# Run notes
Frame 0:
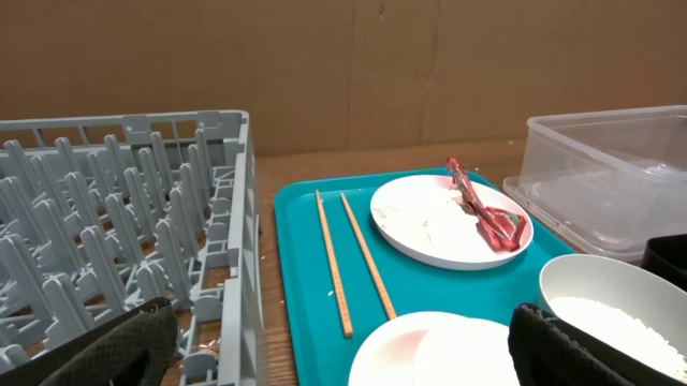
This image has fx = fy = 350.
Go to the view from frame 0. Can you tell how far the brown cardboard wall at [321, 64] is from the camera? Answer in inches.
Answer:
around 21.8 inches
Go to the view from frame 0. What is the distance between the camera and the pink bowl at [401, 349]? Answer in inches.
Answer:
around 8.9 inches
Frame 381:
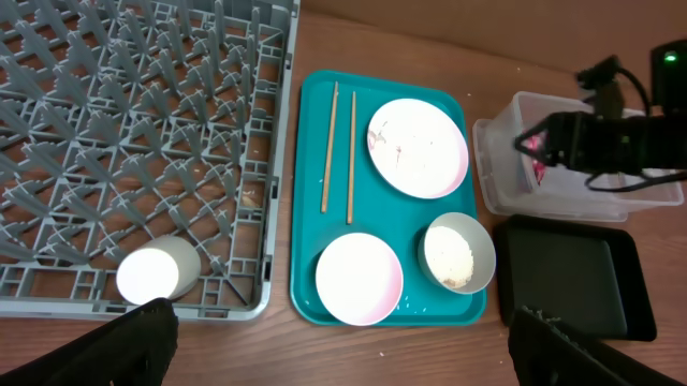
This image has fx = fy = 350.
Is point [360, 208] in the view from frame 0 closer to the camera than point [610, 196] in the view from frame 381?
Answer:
yes
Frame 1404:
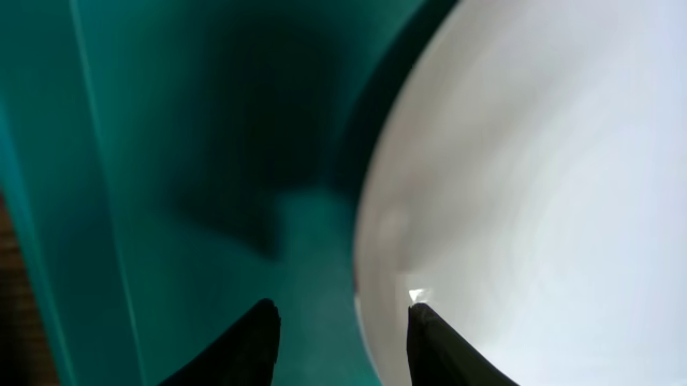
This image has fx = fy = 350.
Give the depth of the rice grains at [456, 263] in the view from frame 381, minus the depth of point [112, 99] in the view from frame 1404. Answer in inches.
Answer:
17.9 inches
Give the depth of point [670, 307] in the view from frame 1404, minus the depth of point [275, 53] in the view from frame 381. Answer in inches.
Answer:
-17.9 inches
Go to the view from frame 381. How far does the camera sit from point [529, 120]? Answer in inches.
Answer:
around 25.2 inches
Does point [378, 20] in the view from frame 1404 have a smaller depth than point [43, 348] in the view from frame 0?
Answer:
yes
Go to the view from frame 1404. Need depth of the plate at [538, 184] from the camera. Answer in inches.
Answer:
around 4.1 inches
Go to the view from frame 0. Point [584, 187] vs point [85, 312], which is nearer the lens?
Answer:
point [85, 312]
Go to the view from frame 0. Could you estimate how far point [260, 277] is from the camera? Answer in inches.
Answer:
around 13.6 inches
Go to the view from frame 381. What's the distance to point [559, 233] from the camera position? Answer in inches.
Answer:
around 24.7 inches
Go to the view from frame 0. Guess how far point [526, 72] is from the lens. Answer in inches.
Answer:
around 25.3 inches
